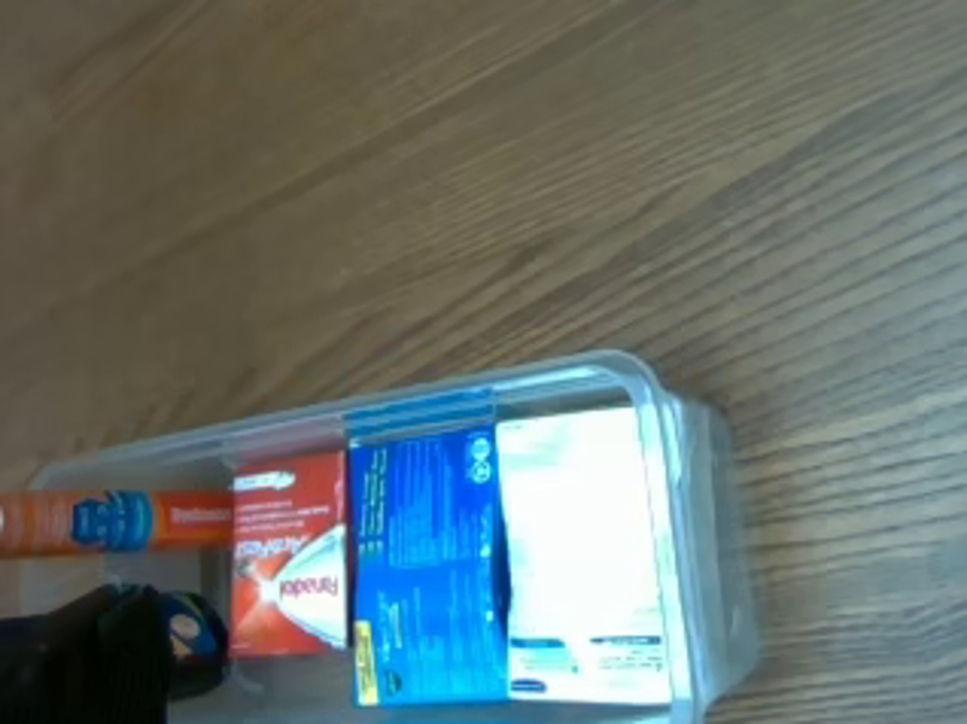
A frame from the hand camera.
| the red box at column 290, row 509 camera distance | 46.2 centimetres |
| the blue box at column 421, row 479 max extent | 11.0 centimetres |
| the red box at column 290, row 509 / the blue box at column 421, row 479 distance | 7.9 centimetres |
| the blue box at column 421, row 479 camera range | 42.9 centimetres |
